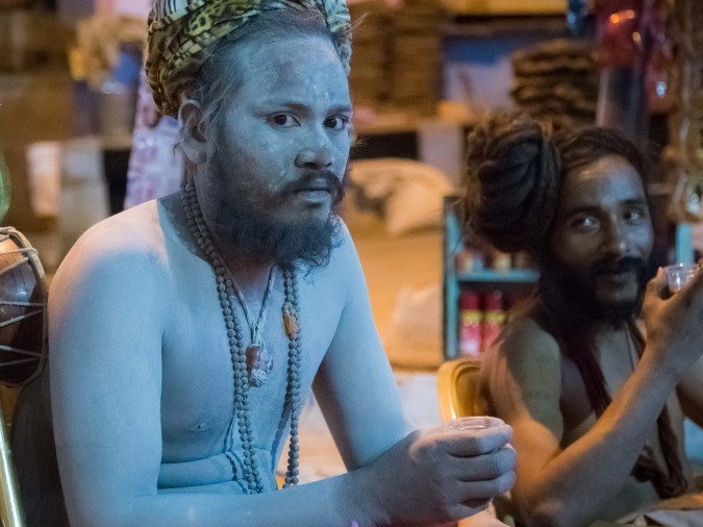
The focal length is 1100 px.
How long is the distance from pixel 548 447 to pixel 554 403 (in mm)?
148

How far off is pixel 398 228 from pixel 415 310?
13.2ft

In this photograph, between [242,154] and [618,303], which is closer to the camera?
[242,154]

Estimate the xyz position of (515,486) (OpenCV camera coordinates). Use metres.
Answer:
(0.37, 0.51, 2.55)

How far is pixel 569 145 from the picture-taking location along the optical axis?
2819 millimetres

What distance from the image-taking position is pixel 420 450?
6.10 ft

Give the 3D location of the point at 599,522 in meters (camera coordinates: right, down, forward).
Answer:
(0.54, 0.57, 2.46)

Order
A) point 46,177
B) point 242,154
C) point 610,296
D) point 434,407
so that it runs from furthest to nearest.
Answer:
point 46,177
point 434,407
point 610,296
point 242,154

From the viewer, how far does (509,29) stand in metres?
11.3

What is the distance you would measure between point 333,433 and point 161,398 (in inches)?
17.6

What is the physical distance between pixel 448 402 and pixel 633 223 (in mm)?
631

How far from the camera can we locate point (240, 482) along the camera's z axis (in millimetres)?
2023

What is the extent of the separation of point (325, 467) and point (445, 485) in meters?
2.04

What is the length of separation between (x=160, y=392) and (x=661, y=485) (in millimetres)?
1434

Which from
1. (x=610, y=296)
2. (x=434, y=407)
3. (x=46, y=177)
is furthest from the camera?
(x=46, y=177)

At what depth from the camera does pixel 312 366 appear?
7.01 feet

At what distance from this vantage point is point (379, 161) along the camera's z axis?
1087cm

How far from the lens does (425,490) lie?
185 centimetres

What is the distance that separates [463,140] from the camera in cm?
1092

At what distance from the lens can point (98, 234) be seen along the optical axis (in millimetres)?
1881

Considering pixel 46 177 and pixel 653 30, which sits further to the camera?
pixel 46 177

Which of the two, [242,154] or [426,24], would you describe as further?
[426,24]

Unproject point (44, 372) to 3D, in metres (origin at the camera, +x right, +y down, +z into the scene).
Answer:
(-0.59, 0.21, 2.08)
